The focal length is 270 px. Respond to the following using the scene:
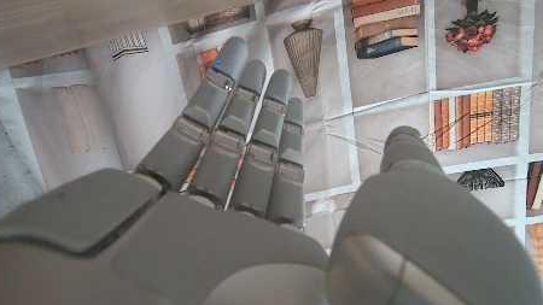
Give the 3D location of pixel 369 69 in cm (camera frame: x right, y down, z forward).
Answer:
(19.8, -15.4, 53.1)

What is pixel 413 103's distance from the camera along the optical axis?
0.543 metres

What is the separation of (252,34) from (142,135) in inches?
11.78

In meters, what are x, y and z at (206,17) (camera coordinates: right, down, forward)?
(-0.123, -0.240, 0.516)

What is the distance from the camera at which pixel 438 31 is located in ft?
1.669

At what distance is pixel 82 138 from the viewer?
0.577 meters

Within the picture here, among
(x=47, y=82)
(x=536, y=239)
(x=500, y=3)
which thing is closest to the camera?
(x=500, y=3)

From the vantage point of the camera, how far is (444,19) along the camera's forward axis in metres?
0.503

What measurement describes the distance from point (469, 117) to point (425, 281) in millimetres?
641

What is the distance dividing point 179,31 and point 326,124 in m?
0.339

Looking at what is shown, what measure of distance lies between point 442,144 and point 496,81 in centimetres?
15.1

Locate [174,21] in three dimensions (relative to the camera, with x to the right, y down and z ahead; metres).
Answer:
(-0.170, -0.214, 0.475)

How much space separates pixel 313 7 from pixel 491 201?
1.811 ft

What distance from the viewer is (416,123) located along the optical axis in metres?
0.552

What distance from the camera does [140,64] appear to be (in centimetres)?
52.7

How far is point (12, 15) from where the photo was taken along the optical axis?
0.305m

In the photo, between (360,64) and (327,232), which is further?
(327,232)

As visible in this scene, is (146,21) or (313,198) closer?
(146,21)

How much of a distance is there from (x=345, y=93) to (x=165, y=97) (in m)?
0.369

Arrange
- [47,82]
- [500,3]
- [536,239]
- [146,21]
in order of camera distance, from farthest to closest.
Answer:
[536,239] > [47,82] > [500,3] > [146,21]

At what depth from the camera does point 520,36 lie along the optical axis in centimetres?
50.5

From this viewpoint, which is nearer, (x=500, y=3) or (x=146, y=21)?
(x=146, y=21)

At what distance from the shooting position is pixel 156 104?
55.7 centimetres
